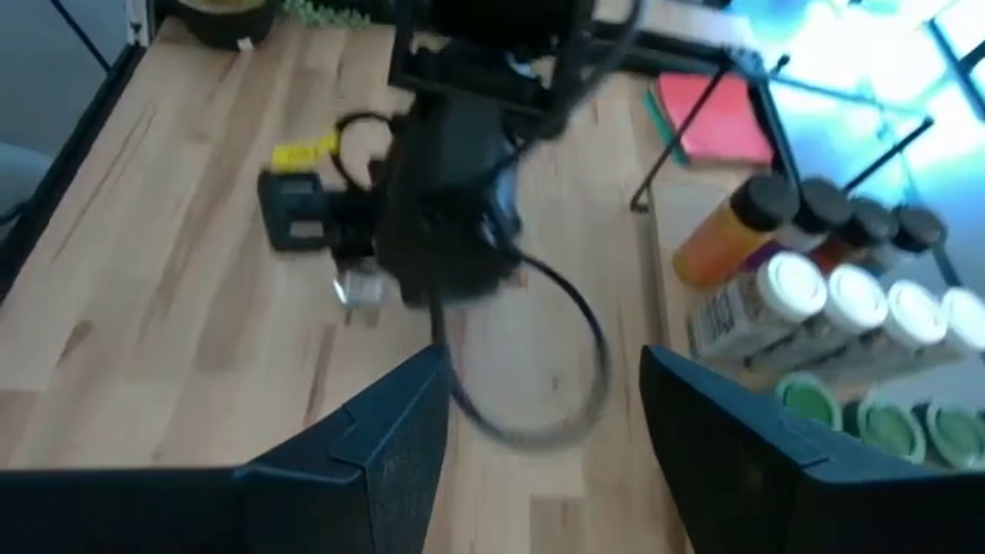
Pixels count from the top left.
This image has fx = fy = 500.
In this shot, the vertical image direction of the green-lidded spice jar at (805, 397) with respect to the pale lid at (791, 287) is down.
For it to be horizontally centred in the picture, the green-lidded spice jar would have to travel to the left.
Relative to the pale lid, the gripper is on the left.
